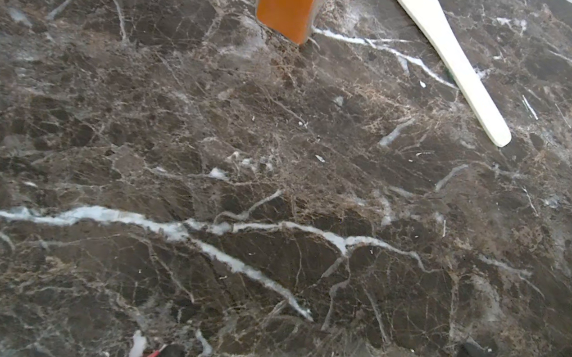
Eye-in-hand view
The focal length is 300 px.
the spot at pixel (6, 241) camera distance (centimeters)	17
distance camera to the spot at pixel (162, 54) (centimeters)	22
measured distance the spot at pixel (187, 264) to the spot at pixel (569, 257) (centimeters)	29
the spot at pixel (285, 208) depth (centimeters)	20
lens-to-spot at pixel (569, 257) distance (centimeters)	22
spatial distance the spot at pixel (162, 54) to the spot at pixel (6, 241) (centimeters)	13
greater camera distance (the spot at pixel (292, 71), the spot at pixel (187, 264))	spot at pixel (292, 71)
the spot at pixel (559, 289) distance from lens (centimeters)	21
